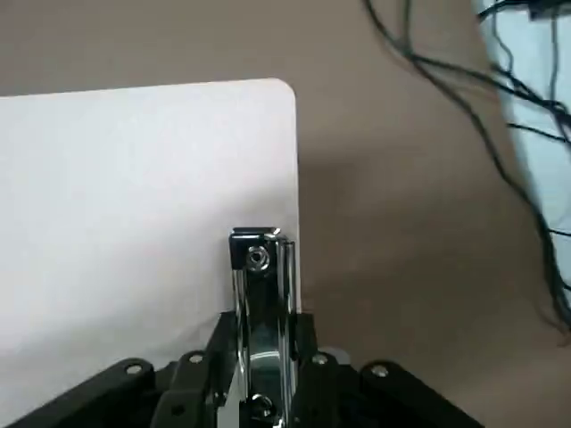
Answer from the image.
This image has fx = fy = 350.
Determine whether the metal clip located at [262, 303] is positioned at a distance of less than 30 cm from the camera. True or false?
true
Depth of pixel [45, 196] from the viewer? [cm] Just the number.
14.8
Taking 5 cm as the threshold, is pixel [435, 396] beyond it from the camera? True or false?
true
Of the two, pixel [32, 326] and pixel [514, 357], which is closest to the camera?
pixel [32, 326]
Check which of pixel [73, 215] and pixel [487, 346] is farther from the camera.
pixel [487, 346]
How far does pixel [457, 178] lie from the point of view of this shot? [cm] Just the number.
38.0
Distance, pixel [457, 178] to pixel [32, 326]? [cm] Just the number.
38.9
